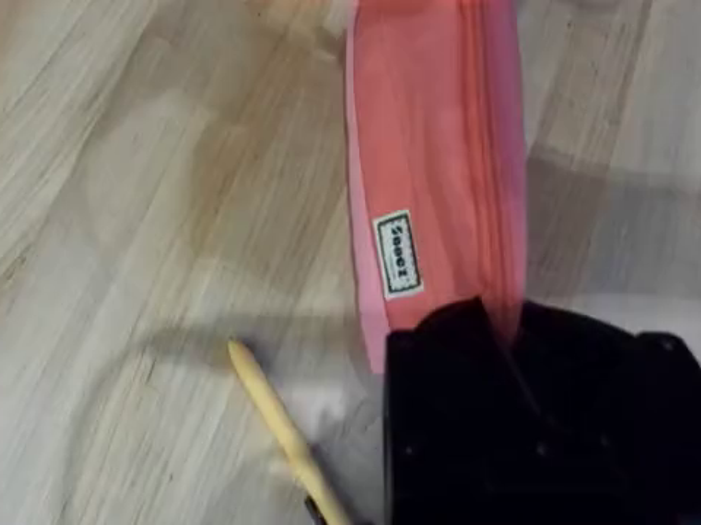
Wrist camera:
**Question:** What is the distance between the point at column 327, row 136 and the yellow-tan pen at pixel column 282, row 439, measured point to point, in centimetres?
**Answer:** 16.0 centimetres.

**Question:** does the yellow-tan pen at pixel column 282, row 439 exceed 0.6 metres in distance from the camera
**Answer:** No.

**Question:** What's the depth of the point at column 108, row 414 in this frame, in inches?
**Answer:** 10.2 inches.

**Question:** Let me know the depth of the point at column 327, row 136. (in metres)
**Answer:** 0.295 metres.

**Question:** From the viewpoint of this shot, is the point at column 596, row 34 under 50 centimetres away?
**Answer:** Yes.

